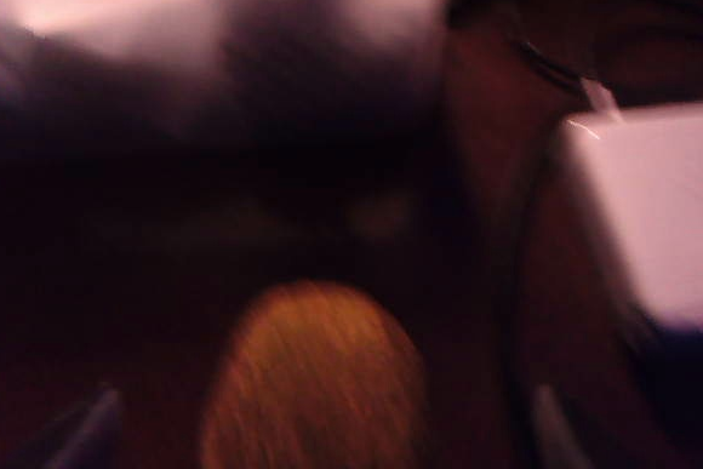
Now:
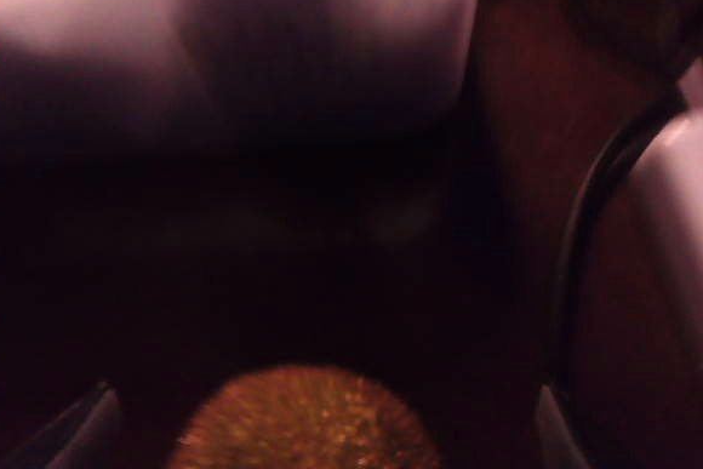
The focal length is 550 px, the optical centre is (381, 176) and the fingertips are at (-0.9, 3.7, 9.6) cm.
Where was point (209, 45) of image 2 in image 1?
[238, 57]
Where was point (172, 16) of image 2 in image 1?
[212, 33]
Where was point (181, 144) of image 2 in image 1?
[204, 143]
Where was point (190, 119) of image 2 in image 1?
[215, 120]
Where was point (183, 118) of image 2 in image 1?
[210, 118]
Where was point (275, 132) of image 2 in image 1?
[282, 133]
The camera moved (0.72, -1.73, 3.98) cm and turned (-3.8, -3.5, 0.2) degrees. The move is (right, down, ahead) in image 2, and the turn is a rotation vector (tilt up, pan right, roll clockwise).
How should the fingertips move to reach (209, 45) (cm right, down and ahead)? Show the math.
Same point in image 1: (238, 57)
Lens distortion: small
Without the rotation = (238, 57) rotated by (3.8, 3.5, -0.2) degrees = (271, 21)
Disparity in x = 271 - 209 = 62 px
Pixels from centre = 271 - 381 = -110 px
Depth = (focal length * move right - pixels from centre * move ahead) / disparity = (550 * 0.72 - (-110) * 3.98) / 62 = (396 - (-437.8)) / 62 = 833.8 / 62 = 13.4 cm
Right of the camera = (x - centre x) * depth / focal length = (209 - 381) * 13.4 / 550 = -4.2 cm
Down from the camera = (y - centre y) * depth / focal length = (45 - 176) * 13.4 / 550 = -3.2 cm
Offset = (right, down, depth) - fingertips = (-4.2, -3.2, 13.4) - (-0.9, 3.7, 9.6) = (-3.3, -6.9, 3.8) cm
Is that point where the fingertips would close? no
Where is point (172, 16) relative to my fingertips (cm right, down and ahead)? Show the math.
Same point in image 1: (212, 33)
Lens distortion: small
Without the rotation = (212, 33) rotated by (3.8, 3.5, -0.2) degrees = (245, -3)
Disparity in x = 245 - 172 = 73 px
Pixels from centre = 245 - 381 = -136 px
Depth = (focal length * move right - pixels from centre * move ahead) / disparity = (550 * 0.72 - (-136) * 3.98) / 73 = (396 - (-541.28)) / 73 = 937.28 / 73 = 12.8 cm
Right of the camera = (x - centre x) * depth / focal length = (172 - 381) * 12.8 / 550 = -4.9 cm
Down from the camera = (y - centre y) * depth / focal length = (16 - 176) * 12.8 / 550 = -3.7 cm
Offset = (right, down, depth) - fingertips = (-4.9, -3.7, 12.8) - (-0.9, 3.7, 9.6) = (-4.0, -7.4, 3.2) cm
Is that point where the fingertips would close? no
